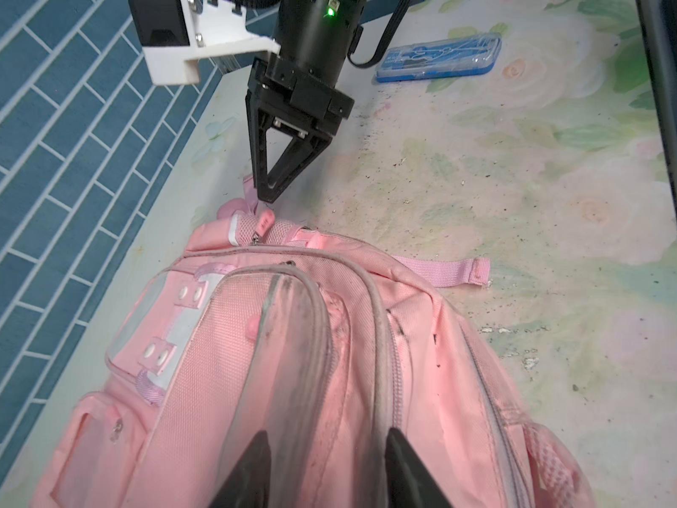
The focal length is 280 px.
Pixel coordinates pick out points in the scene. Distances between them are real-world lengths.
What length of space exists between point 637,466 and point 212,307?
0.992 feet

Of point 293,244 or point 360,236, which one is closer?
point 293,244

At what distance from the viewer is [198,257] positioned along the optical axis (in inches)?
11.41

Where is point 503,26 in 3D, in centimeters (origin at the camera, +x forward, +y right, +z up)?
(40.7, 21.5, 27.7)

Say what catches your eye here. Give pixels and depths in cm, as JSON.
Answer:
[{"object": "blue case", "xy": [435, 56], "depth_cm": 40.4}]

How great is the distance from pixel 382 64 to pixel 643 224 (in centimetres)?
36.3

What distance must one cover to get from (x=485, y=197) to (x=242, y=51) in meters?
0.25

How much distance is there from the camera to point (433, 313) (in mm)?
185

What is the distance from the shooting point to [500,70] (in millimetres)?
371

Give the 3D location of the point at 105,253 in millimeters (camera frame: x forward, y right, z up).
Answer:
(511, -435, 0)

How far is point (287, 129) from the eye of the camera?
0.24 m

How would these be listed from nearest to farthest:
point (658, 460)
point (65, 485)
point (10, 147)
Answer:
1. point (658, 460)
2. point (65, 485)
3. point (10, 147)

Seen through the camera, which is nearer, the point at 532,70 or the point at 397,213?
the point at 397,213

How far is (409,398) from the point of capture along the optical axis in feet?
0.50

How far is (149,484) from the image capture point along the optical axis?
187 millimetres

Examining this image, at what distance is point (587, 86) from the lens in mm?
314

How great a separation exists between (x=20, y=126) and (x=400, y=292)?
0.59 m

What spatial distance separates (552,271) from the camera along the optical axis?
0.794ft
